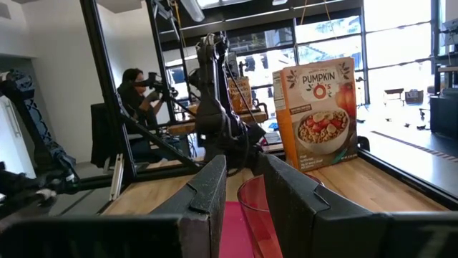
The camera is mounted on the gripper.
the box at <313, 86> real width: 0.22 meters
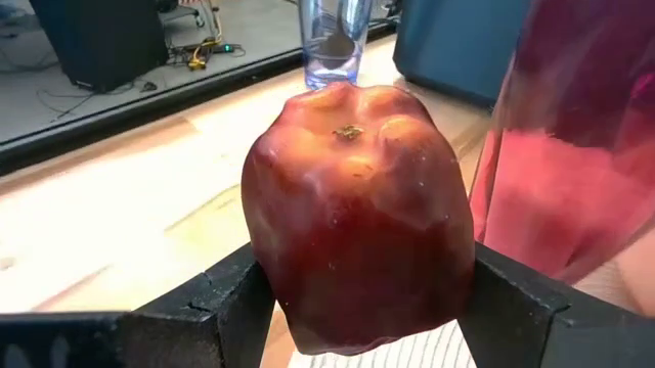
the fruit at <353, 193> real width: 0.05 meters
